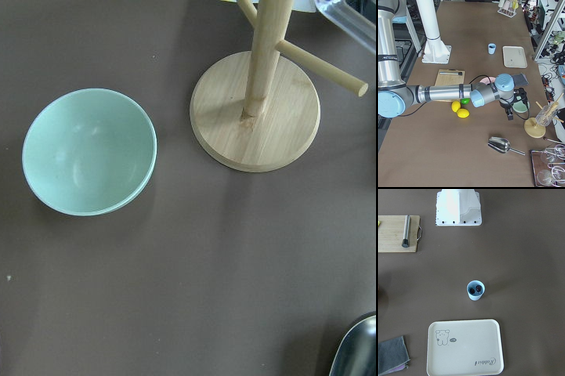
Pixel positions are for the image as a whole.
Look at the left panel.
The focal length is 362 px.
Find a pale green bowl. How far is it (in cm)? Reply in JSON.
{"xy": [90, 150], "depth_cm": 40.7}
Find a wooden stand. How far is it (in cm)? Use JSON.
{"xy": [254, 110], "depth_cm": 39.9}
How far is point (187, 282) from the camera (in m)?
0.38
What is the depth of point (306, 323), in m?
0.37
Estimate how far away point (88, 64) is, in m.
0.45
